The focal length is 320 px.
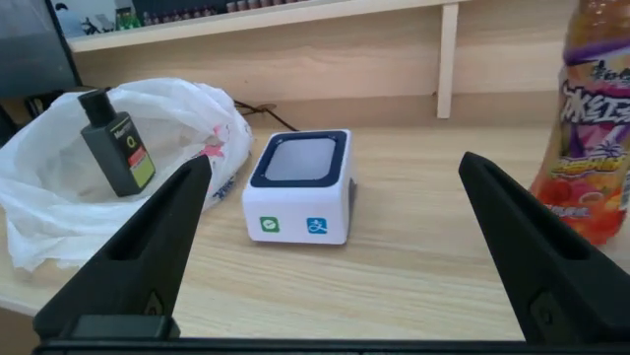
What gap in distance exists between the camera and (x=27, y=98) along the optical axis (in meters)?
0.758

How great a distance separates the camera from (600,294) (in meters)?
0.065

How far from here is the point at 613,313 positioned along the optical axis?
6.1cm

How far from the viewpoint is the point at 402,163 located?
394mm

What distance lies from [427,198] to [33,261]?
1.307ft

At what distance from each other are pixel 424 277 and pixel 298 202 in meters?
0.118

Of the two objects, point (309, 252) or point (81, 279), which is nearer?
point (81, 279)

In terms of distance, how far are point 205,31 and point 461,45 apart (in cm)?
41.0

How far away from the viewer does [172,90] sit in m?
0.518

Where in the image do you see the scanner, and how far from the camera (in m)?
(299, 187), 0.283 m

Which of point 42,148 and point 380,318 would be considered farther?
point 42,148

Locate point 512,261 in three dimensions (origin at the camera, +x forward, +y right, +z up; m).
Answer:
(0.090, 0.056, -0.024)

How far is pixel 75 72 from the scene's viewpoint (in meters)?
0.634

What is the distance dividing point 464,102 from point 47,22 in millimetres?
765

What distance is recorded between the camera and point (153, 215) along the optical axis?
90mm

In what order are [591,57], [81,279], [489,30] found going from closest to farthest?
[81,279], [591,57], [489,30]

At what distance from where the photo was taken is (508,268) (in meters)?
0.092

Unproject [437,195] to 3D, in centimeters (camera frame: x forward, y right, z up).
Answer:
(33.4, 13.0, -2.0)
